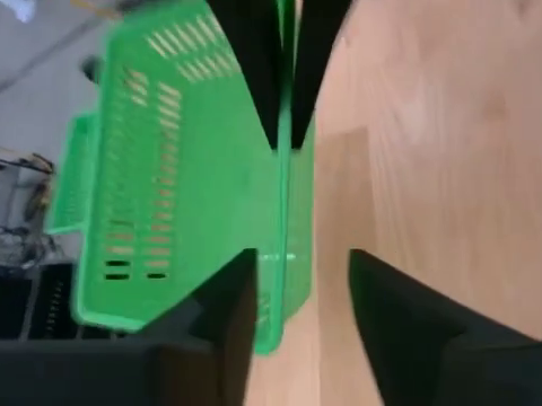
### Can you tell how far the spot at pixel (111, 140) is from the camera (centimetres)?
I'd say 18.8 centimetres.

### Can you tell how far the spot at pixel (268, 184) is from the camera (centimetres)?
I'd say 19.3 centimetres.

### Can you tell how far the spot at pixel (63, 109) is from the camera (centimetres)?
I'd say 251.7 centimetres.

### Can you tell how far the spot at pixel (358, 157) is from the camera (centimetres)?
I'd say 28.4 centimetres.

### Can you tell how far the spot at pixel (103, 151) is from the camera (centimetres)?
I'd say 18.4 centimetres.

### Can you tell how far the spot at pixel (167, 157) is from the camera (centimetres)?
I'd say 21.6 centimetres.

